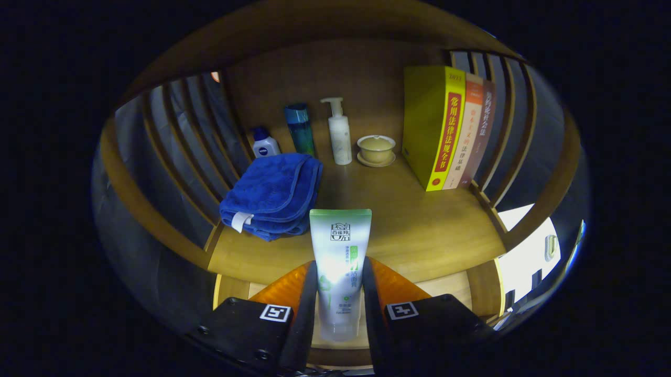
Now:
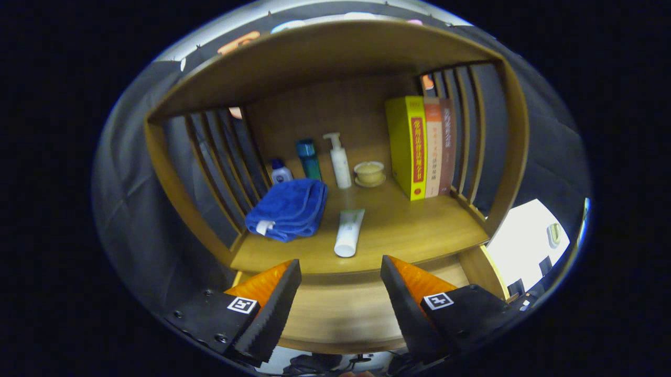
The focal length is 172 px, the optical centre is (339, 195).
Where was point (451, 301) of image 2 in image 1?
on the gripper
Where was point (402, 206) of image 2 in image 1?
[415, 197]
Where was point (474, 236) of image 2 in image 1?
[493, 249]
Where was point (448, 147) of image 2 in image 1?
[482, 136]
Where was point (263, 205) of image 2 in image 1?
[239, 190]
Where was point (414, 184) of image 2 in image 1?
[434, 173]
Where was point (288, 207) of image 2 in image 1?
[270, 195]
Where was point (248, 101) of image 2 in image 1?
[230, 63]
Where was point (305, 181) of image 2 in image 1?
[294, 158]
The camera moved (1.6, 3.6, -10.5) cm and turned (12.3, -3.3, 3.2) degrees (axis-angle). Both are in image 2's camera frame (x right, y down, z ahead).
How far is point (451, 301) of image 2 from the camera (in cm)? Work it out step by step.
Same point in image 1: it moves with the camera, so can't triangulate
Depth by eye ≈ 5.8 cm
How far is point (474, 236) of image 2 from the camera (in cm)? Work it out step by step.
Same point in image 1: (493, 249)
Lens distortion: too large to triangulate
Depth by eye ≈ 26.4 cm
